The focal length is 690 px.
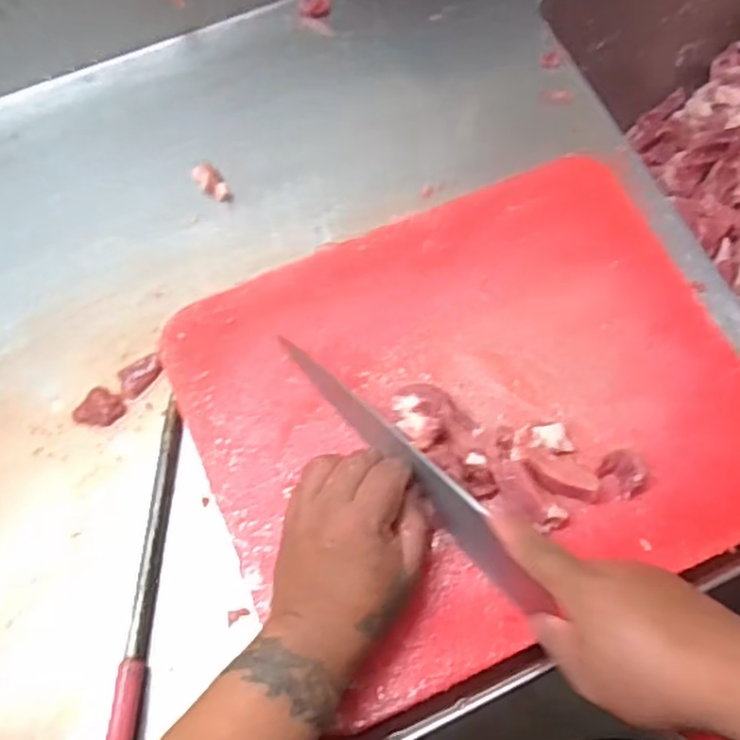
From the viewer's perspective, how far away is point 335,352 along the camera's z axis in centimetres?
54.1

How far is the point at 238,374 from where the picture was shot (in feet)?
1.776

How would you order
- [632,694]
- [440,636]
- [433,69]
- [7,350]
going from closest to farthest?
[632,694] < [440,636] < [7,350] < [433,69]

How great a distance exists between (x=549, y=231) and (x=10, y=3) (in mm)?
499

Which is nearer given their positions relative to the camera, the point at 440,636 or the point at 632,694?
the point at 632,694

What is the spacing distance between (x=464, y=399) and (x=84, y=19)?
0.497 m

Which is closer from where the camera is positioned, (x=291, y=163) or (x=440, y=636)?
(x=440, y=636)

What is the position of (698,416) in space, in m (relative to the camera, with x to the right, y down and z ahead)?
(0.243, 0.034, 0.483)

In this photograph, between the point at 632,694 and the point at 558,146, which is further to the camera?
the point at 558,146

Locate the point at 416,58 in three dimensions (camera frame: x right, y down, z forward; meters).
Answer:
(0.049, -0.291, 0.698)

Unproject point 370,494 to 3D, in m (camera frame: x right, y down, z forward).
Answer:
(0.002, 0.078, 0.425)

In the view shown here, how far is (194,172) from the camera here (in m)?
0.666

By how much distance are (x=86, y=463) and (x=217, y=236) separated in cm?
22.1

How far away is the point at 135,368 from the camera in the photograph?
59.1 cm

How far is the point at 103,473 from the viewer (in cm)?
55.6

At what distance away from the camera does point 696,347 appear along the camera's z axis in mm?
503

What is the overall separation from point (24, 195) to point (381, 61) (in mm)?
343

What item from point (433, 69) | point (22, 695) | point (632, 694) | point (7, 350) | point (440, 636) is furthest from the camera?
point (433, 69)

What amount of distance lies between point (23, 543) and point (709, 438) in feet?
1.683

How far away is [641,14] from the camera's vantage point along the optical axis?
2.617 feet

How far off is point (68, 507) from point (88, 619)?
90mm

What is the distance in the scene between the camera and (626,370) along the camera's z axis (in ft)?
1.650

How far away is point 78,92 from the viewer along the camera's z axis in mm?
722
